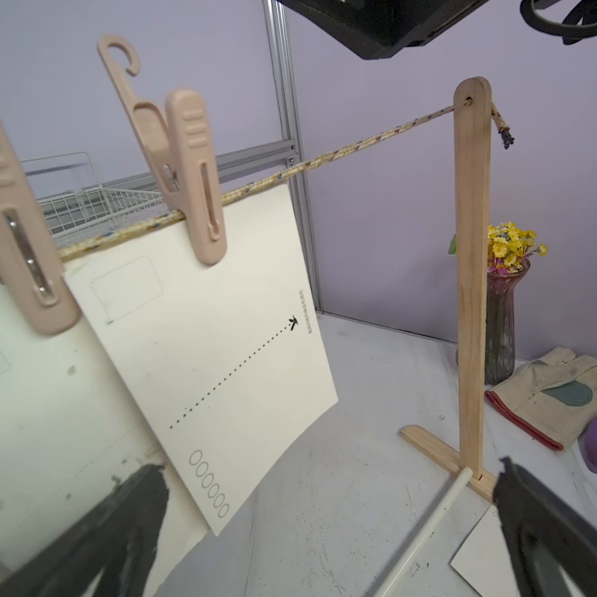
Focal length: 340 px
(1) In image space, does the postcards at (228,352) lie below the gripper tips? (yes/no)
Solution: No.
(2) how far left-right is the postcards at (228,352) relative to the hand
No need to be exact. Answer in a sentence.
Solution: The lateral shift required before the jaws line up with the postcards at (228,352) is 5 cm left.
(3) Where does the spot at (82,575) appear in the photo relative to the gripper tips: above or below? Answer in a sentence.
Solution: The spot at (82,575) appears below the gripper tips in the photo.
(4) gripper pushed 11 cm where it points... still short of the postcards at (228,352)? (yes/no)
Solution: no
